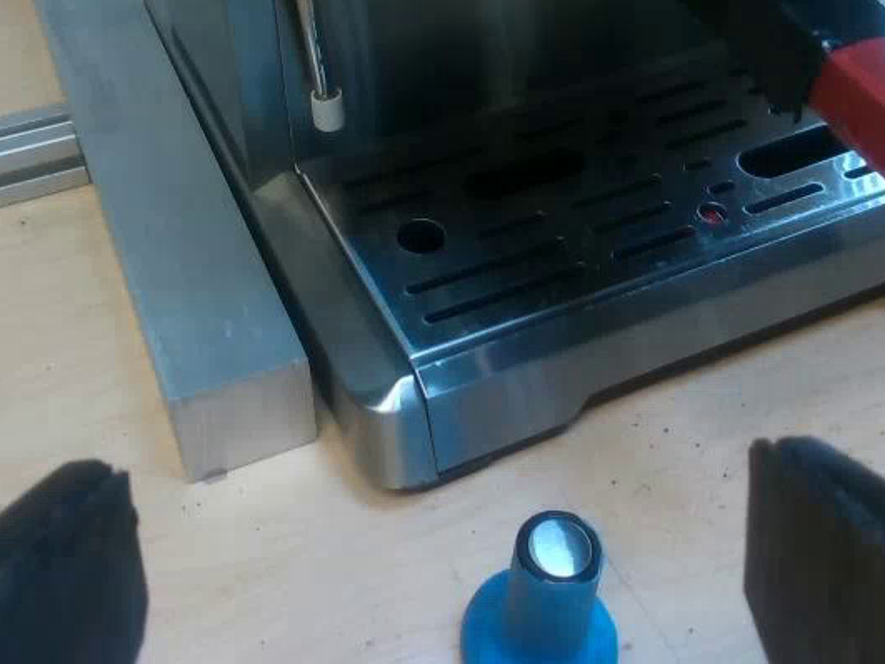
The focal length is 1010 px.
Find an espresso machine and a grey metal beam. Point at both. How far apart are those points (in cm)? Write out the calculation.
Espresso machine: at (529, 64), depth ~ 43.3 cm
Grey metal beam: at (145, 197), depth ~ 41.3 cm
Difference in the image plane ~ 16.9 cm
Depth difference = 43.3 - 41.3 = 2.0 cm
Straight-line distance = sqrt(difference in the image plane**2 + depth difference**2) = sqrt(16.9**2 + 2.0**2) = 17.0 cm
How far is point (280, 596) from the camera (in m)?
0.348
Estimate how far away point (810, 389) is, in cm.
41.2
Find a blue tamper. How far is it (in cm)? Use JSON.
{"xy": [545, 598], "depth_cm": 28.9}
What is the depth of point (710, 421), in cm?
40.1
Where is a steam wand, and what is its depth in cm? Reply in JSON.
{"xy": [309, 14], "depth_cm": 36.4}
